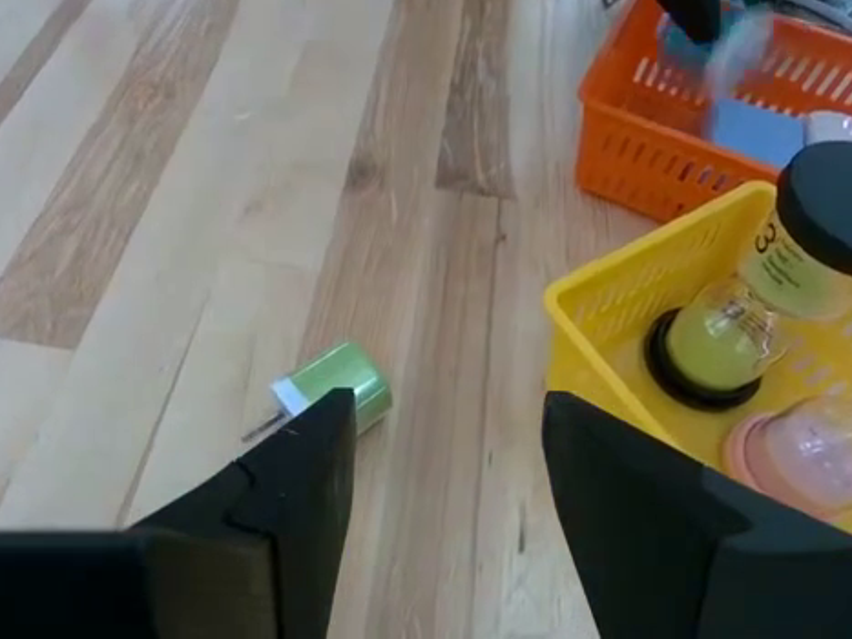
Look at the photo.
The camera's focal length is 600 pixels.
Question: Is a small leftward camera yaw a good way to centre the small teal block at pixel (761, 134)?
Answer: no

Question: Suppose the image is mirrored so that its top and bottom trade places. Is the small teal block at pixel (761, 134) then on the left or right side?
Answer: right

